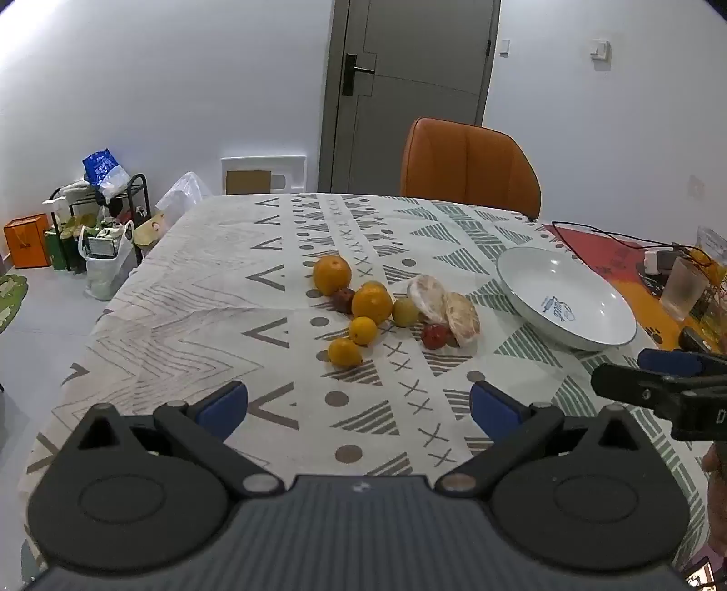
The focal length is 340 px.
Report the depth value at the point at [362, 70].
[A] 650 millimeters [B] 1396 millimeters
B
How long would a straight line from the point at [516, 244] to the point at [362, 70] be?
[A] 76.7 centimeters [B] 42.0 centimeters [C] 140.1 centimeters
C
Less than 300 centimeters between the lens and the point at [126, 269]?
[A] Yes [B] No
A
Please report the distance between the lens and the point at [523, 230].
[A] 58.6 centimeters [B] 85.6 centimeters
A
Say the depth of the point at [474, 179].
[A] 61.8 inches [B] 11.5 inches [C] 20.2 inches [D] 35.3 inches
D
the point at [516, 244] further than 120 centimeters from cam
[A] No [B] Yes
A
